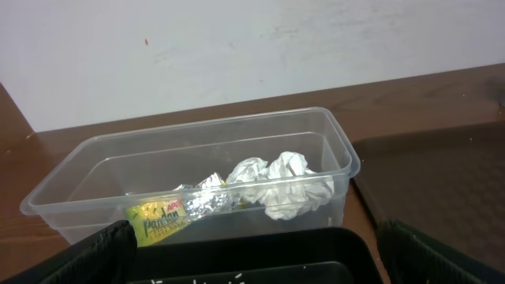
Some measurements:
- Give the along-axis distance from the fingertip plane to the black tray at 321,255. (Unit: centimetres)
- 10.4 centimetres
- I'm the arm. In my wrist camera, how far is the black tray at 321,255 above or below where I'm pointing, in centimetres?
- down: 13.6 centimetres
- Work out how far the gripper fingertips are from the brown serving tray at 430,178. (Unit: centimetres)
- 31.9 centimetres
- lateral offset of the black tray at 321,255 from the gripper fingers, in centimetres?
- right: 6.6 centimetres
